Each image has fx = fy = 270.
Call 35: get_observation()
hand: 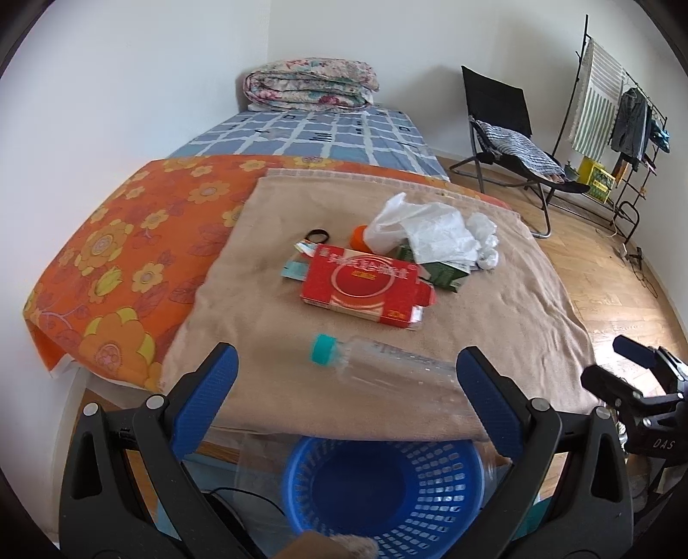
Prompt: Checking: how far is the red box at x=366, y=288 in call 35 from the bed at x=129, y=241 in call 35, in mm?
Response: 461 mm

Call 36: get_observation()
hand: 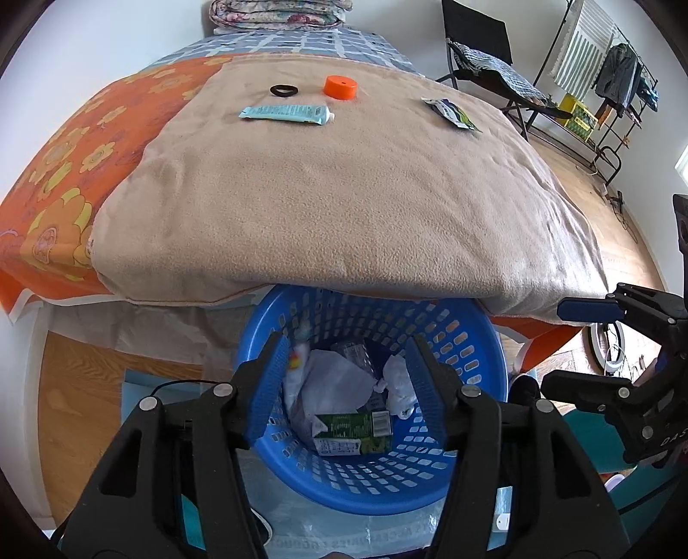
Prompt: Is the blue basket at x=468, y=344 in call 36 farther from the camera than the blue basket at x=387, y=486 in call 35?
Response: no

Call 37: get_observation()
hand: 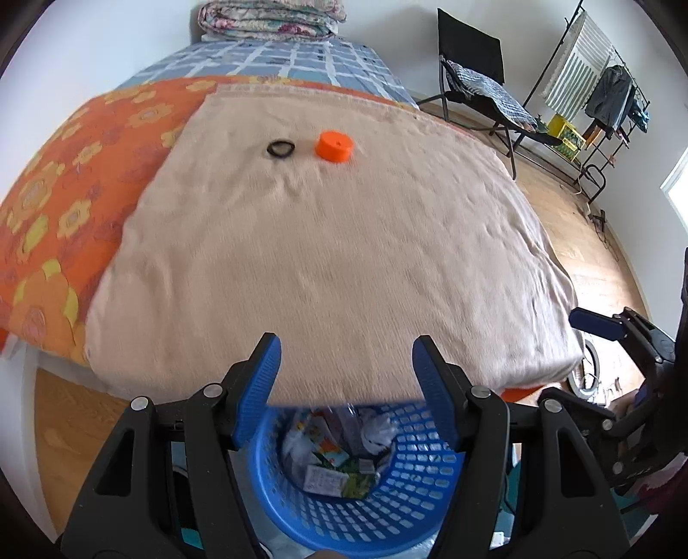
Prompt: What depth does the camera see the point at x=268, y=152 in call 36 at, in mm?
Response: 228 mm

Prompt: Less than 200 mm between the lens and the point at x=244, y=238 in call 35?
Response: no

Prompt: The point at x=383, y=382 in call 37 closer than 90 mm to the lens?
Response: no

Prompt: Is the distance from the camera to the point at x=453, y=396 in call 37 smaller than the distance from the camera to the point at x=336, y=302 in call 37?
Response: yes

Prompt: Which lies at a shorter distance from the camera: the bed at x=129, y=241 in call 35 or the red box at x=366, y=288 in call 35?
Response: the red box

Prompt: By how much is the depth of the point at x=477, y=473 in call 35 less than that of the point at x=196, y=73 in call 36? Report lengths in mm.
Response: 143 mm

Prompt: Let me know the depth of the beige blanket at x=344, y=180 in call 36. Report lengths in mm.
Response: 226 mm

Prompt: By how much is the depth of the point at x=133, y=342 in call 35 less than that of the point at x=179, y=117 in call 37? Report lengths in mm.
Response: 73 mm

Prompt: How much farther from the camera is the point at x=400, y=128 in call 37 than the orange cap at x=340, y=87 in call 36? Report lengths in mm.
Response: 133 mm

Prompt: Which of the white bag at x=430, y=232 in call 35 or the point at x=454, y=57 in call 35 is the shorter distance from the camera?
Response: the white bag at x=430, y=232 in call 35

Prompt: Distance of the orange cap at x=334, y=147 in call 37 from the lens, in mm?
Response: 302 mm

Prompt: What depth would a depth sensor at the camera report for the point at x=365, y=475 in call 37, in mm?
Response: 317 mm

